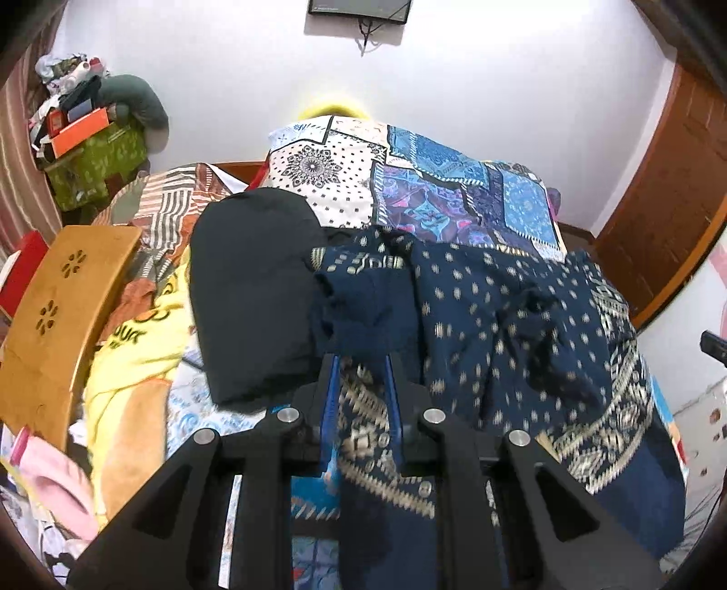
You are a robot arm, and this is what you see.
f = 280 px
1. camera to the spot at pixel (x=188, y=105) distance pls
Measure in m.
0.901
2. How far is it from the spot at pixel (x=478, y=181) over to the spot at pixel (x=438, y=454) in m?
0.621
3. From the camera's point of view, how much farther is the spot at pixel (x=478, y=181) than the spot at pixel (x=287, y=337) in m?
0.333
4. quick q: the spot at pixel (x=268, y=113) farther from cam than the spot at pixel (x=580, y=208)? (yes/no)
no
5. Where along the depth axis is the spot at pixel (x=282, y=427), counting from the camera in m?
0.070
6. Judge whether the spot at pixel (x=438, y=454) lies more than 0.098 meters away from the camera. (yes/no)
no
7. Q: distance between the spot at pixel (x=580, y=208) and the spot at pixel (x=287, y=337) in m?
2.238
